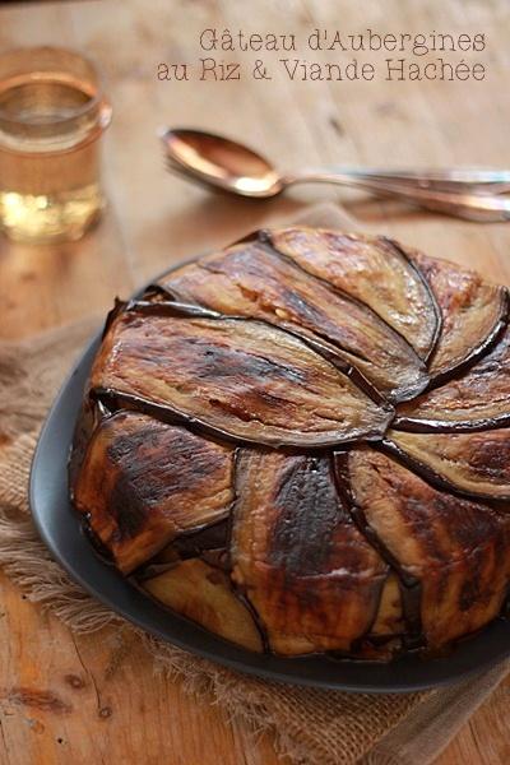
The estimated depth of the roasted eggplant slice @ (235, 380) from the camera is 702 mm.
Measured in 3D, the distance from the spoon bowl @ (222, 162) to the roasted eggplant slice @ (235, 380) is 245 mm.
